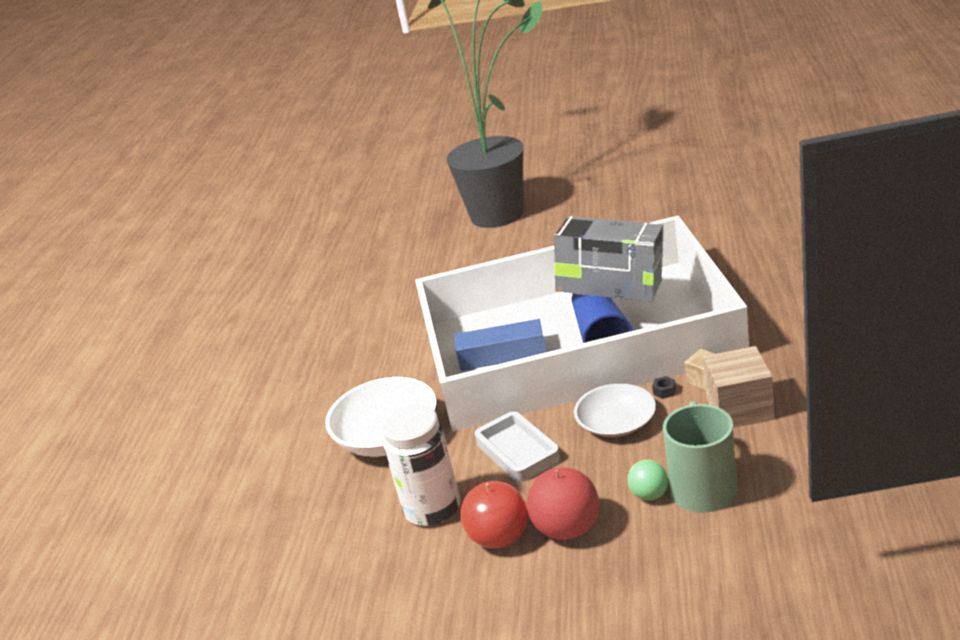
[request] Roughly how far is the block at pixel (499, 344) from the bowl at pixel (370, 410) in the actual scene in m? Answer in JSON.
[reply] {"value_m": 0.19}
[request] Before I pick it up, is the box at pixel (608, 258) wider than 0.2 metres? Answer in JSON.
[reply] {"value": false}
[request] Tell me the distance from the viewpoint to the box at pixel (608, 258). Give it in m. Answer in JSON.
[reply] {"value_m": 1.39}
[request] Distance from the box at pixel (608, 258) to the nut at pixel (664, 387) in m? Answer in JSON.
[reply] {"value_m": 0.19}
